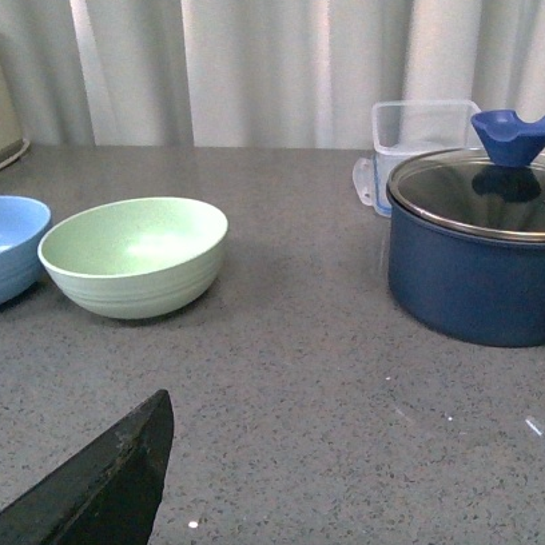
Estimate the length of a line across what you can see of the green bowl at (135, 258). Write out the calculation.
Real span ~ 12.5 cm
Edges: (40, 258), (222, 258)
Span in the image = 222 - 40 = 182 px
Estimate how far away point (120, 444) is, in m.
0.081
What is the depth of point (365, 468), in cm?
28.2
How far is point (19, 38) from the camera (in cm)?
71.7
